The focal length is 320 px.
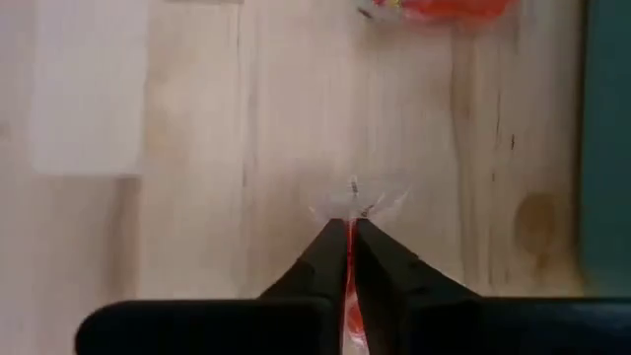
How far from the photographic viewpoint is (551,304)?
0.035 meters

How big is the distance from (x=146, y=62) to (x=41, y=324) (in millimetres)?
105

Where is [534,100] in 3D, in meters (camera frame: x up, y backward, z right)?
(0.032, -0.129, 0.087)

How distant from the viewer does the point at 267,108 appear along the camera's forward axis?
0.409 ft

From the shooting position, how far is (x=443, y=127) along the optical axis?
12.7cm

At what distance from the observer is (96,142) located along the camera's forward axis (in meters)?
0.121

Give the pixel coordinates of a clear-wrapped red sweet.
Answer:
[347, 286]

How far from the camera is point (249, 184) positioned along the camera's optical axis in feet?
0.401

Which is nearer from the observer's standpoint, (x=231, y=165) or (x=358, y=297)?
(x=358, y=297)

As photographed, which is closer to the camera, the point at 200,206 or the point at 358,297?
the point at 358,297

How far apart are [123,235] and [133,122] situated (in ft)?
0.141

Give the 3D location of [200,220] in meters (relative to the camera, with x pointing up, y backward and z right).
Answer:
(-0.016, -0.121, -0.046)

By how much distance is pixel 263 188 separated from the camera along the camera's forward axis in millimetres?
122

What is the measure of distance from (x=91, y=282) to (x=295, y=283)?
9.9 cm

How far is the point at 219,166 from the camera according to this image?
122 millimetres

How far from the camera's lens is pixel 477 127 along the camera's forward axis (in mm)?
127
